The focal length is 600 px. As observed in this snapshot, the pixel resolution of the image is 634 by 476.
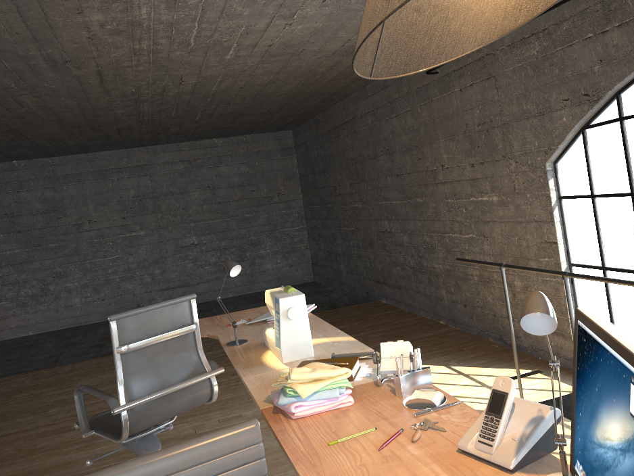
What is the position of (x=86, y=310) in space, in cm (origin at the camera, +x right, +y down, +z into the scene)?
(-352, 110, 926)

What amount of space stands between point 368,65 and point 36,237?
357 inches

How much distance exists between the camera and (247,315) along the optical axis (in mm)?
3658

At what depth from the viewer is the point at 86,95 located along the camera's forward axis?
505cm

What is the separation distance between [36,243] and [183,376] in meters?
7.18

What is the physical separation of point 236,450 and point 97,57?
321 cm

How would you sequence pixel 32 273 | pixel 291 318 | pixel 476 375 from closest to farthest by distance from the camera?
pixel 291 318 < pixel 476 375 < pixel 32 273

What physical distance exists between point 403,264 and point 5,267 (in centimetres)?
608

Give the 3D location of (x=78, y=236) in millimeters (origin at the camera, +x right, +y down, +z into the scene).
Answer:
(-3645, -21, 9186)

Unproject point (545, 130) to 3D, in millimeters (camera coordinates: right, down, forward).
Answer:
(1488, -702, 3834)

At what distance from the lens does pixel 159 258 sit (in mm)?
9525

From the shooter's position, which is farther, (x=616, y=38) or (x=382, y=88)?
(x=382, y=88)

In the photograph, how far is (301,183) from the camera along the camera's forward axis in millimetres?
10016

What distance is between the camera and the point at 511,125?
4167 mm

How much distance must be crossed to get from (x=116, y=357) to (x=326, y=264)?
675 centimetres

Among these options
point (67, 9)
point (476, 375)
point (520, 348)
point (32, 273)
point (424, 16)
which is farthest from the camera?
point (32, 273)

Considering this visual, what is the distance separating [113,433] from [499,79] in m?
3.32

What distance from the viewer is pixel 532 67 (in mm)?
3826

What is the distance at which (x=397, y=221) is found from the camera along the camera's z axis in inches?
252

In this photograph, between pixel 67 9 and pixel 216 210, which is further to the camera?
pixel 216 210

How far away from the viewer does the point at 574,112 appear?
3.55 m

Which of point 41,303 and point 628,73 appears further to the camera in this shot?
point 41,303

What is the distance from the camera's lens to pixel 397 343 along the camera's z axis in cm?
206
